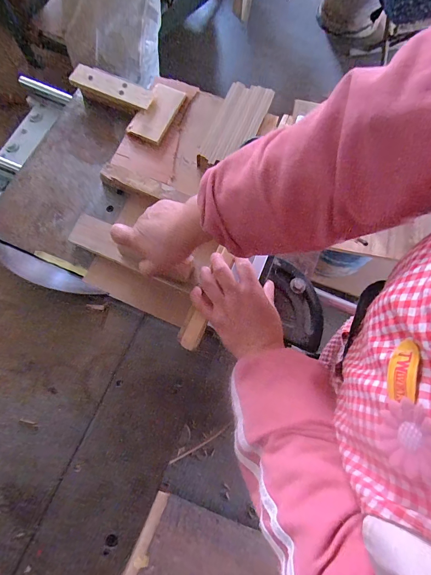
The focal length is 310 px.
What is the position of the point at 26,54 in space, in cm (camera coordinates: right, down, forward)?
(-85.9, -105.8, 142.3)

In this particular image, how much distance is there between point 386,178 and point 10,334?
1.570ft

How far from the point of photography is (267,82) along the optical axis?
1.836 m

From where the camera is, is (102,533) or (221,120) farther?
(221,120)

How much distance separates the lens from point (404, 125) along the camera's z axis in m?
0.200

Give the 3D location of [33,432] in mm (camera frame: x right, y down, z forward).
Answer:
(-233, 185, 401)

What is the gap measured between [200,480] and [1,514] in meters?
0.785

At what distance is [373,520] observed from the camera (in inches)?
6.98

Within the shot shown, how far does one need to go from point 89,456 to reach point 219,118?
1.784ft

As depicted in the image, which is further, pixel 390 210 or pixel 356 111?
pixel 390 210

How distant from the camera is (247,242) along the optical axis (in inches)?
13.14

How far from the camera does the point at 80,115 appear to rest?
0.543 metres

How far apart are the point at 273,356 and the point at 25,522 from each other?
1.176 ft

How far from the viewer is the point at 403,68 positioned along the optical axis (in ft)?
0.668

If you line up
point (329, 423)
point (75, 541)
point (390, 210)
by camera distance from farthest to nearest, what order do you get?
point (75, 541) → point (329, 423) → point (390, 210)

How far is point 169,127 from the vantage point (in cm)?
51.7

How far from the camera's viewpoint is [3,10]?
1293 mm

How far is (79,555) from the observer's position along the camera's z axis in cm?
36.8

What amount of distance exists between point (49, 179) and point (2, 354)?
0.274 metres

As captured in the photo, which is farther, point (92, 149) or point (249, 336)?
point (92, 149)

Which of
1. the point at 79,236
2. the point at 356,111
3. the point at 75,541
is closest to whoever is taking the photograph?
the point at 356,111

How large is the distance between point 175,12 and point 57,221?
5.360 feet

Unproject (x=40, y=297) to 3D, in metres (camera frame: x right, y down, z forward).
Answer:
(-0.247, 0.014, 0.444)
